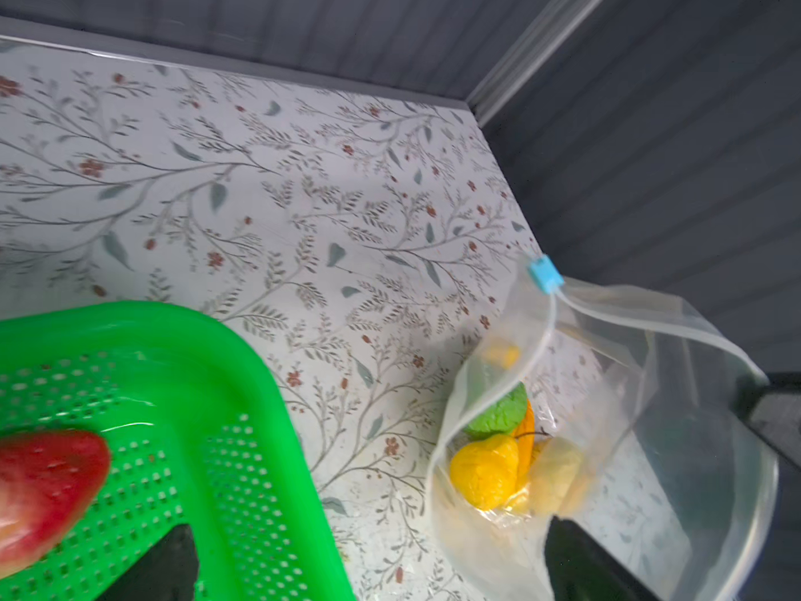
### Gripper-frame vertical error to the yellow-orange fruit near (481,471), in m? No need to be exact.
0.16 meters down

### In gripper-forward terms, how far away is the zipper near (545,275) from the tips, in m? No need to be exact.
approx. 0.10 meters

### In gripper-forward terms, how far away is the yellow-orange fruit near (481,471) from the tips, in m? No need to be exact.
approx. 0.17 meters

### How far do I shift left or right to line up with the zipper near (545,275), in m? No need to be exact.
0.08 meters to the right

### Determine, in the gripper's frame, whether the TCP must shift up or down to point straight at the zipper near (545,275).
up

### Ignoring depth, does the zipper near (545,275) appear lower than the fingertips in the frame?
no

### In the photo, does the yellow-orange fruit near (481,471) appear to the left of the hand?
no

